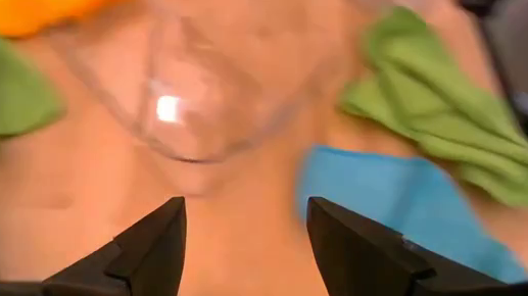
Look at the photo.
tool tip to the orange cloth @ (12, 3): 386 mm
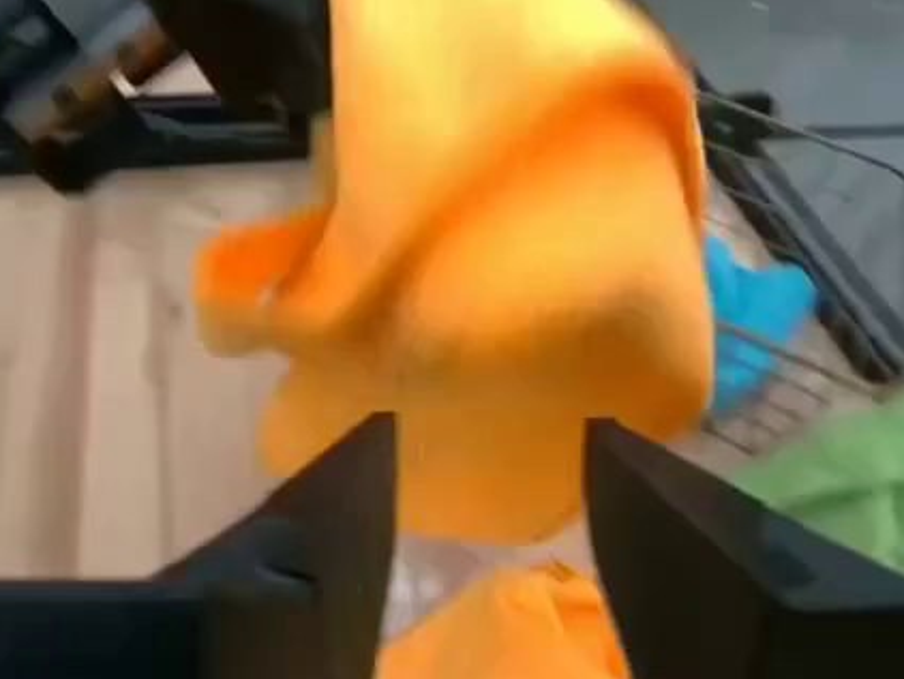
tool tip to the orange cloth @ (519, 643): 216 mm
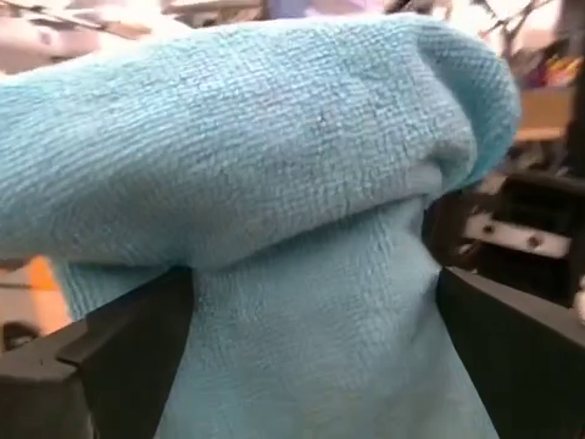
tool tip to the blue towel @ (243, 151): 48 mm
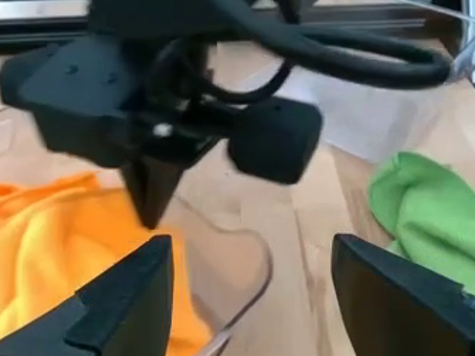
tool tip to the green cloth @ (453, 236): 273 mm
